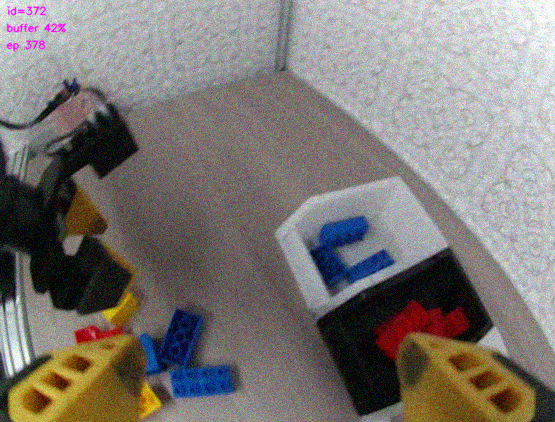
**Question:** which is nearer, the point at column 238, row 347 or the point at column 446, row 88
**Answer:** the point at column 238, row 347

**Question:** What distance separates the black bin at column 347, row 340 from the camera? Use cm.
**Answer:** 26.5 cm

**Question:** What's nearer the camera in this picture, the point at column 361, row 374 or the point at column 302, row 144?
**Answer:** the point at column 361, row 374

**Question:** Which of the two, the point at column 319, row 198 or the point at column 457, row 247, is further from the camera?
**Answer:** the point at column 457, row 247

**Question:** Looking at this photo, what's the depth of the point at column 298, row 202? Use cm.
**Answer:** 43.1 cm

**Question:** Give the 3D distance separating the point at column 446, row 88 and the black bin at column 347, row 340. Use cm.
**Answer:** 43.3 cm

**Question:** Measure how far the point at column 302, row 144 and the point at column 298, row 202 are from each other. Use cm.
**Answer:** 14.0 cm

